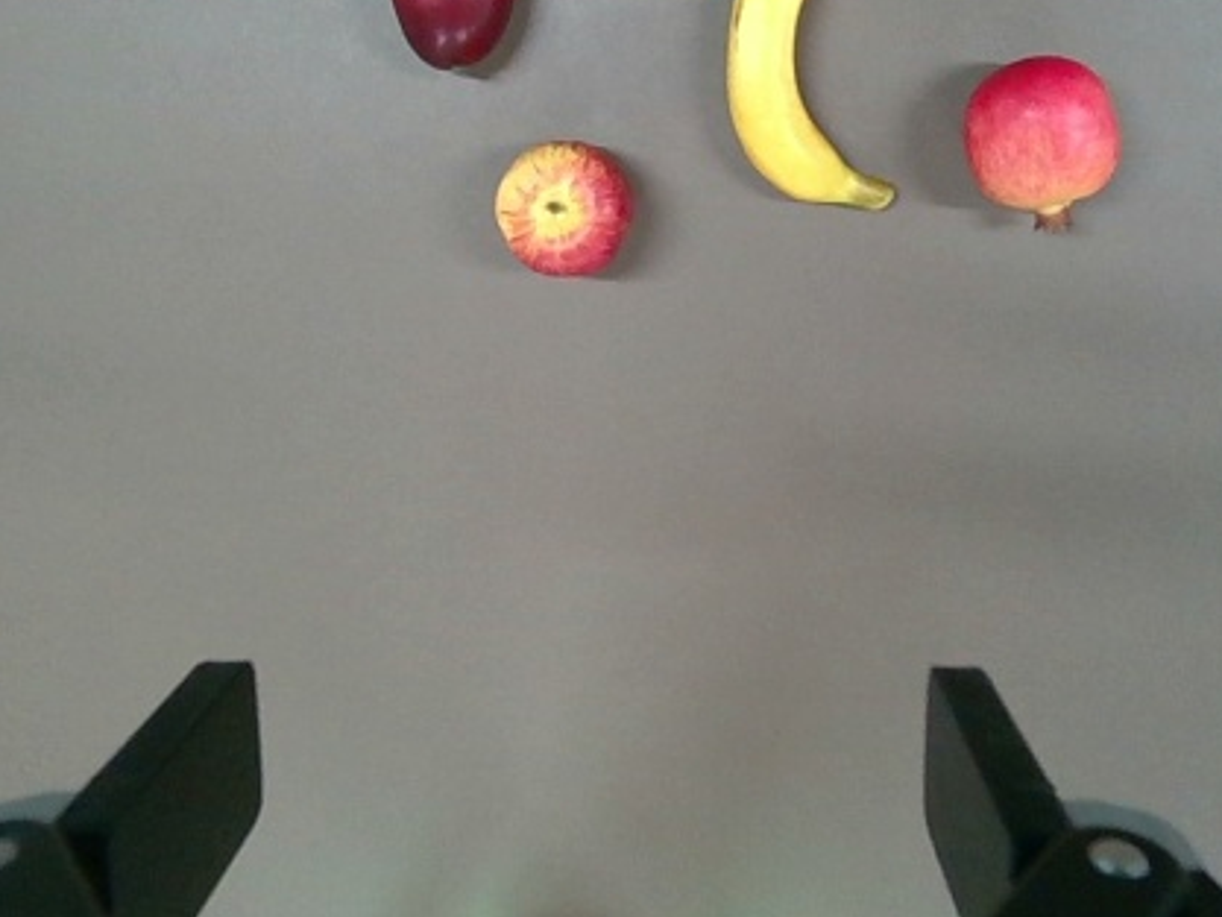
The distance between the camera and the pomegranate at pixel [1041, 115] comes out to 55 centimetres.
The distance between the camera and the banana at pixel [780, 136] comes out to 59 centimetres.
